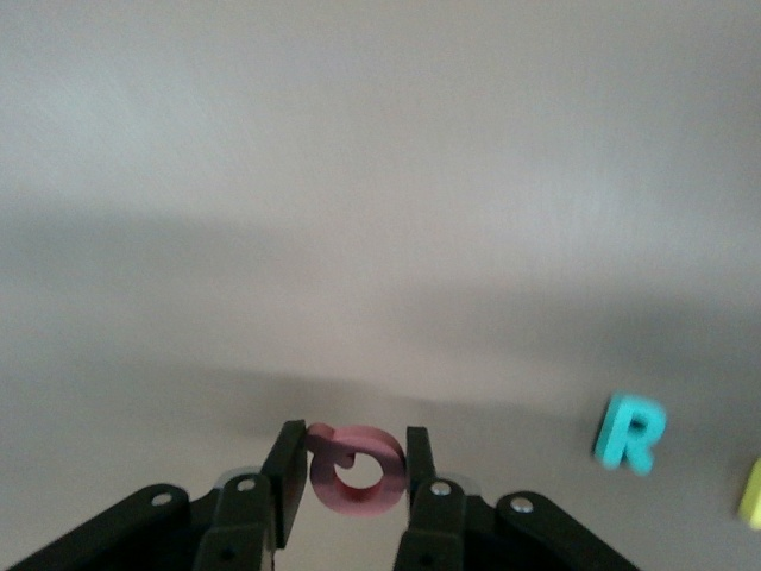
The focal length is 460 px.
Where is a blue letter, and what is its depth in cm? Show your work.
Pixel: (635, 419)
Edge pixels: (602, 425), (656, 443)
Apparent size = sqrt((656 - 602)**2 + (443 - 425)**2) = 57 px
True size ~ 2.7 cm
Depth = focal length * true size / apparent size = 460 * 2.7 / 57 = 21.8 cm
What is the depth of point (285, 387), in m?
0.220
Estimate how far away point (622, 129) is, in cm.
20.5
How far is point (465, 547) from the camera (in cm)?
10.6
